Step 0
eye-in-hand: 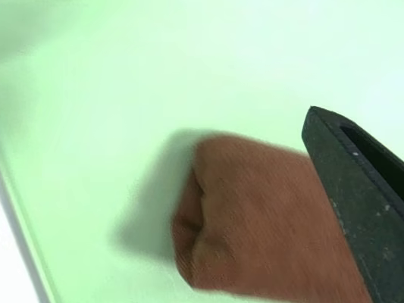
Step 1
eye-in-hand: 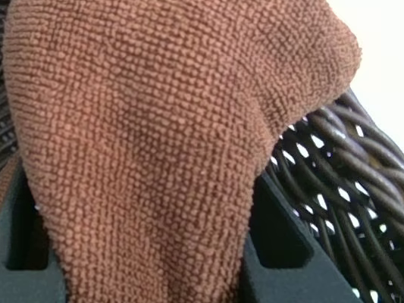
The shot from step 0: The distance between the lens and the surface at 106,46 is 272 millimetres.
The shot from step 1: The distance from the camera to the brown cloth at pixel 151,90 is 78 millimetres.
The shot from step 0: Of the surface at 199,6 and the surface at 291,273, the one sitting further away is the surface at 199,6.
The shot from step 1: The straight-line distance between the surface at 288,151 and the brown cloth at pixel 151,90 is 81 millimetres.
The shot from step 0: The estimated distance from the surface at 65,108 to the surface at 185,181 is 79 millimetres.
